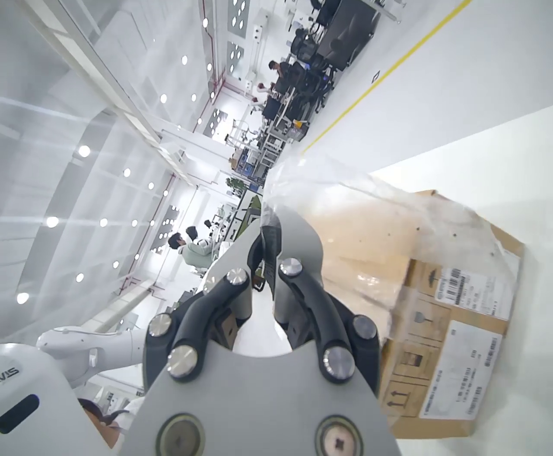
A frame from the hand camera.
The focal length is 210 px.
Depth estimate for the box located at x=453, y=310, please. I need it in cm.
Its depth is about 18.1 cm.

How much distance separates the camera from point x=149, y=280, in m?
I'd say 6.765 m.

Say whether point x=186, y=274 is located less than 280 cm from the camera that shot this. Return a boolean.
False

